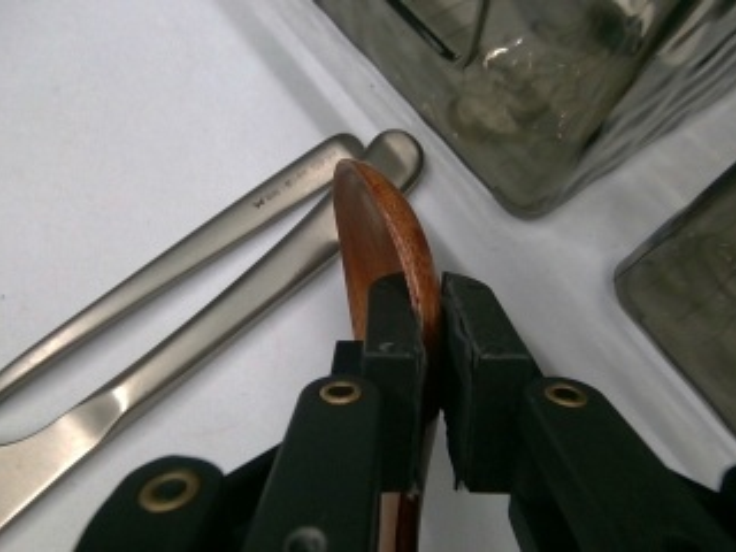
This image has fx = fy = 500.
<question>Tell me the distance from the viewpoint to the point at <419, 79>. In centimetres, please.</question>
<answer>14.6 cm</answer>
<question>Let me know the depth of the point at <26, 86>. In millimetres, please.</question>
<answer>166 mm</answer>
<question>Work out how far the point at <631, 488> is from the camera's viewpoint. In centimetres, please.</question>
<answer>5.0 cm</answer>
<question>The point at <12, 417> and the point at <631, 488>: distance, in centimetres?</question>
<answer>13.8 cm</answer>
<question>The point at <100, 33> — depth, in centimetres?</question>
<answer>17.5 cm</answer>
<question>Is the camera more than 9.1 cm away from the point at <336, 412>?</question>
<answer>no</answer>
